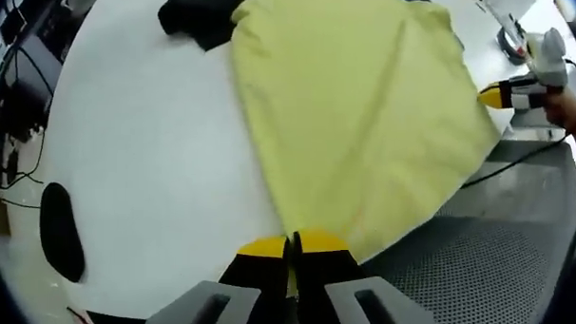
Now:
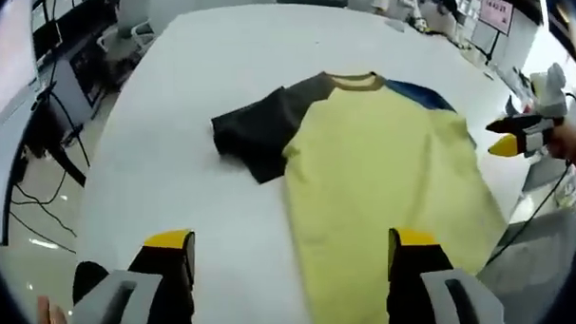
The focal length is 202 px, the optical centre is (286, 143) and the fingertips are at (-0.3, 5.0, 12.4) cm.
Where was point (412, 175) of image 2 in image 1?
[383, 53]
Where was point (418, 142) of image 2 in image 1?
[392, 25]
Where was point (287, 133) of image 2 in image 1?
out of view
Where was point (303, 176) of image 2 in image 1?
[252, 32]
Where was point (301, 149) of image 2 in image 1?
[252, 11]
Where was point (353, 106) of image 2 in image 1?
out of view
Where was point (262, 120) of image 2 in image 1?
out of view
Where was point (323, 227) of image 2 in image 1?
[274, 83]
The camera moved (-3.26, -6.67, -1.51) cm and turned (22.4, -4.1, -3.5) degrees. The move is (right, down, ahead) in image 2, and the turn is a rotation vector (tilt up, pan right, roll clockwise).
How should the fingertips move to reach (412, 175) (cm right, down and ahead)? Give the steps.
In image 1: (383, 53)
Lens distortion: too large to triangulate
Depth by eye ≈ 22.7 cm
Right of the camera ≈ 16.8 cm
Down from the camera ≈ 4.3 cm
From the fingertips = (right, down, depth) - fingertips = (16.8, 4.3, 22.7) - (-0.3, 5.0, 12.4) = (17.1, -0.7, 10.3) cm
If I closed now, would that point be between the fingertips? no
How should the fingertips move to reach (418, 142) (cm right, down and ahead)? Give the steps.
In image 1: (392, 25)
Lens distortion: too large to triangulate
Depth by eye ≈ 26.7 cm
Right of the camera ≈ 20.8 cm
Down from the camera ≈ 0.0 cm
From the fingertips = (right, down, depth) - fingertips = (20.8, 0.0, 26.7) - (-0.3, 5.0, 12.4) = (21.1, -5.0, 14.3) cm
If I closed now, would that point be between the fingertips? no
